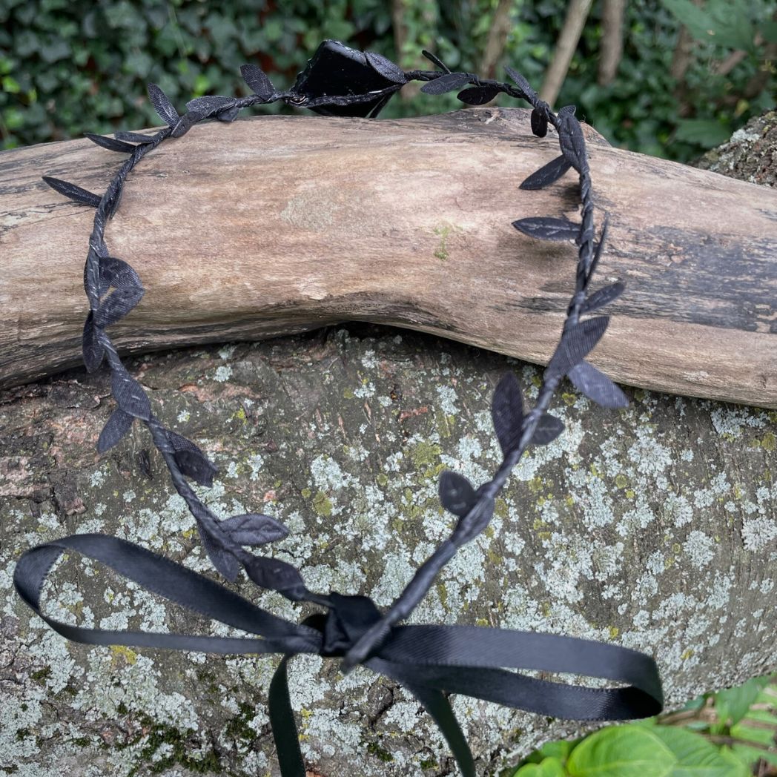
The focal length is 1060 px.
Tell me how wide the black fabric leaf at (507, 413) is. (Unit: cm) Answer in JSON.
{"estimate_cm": 1.0}

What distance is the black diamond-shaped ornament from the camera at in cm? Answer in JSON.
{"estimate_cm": 47.6}

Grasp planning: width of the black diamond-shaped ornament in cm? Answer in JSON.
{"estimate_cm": 4.0}

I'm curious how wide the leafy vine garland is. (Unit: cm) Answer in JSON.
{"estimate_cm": 20.6}

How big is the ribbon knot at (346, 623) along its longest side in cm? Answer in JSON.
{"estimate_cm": 2.3}

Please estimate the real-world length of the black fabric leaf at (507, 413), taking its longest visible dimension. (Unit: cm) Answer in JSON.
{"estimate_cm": 2.7}

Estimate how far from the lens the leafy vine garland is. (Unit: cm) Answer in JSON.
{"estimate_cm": 32.8}

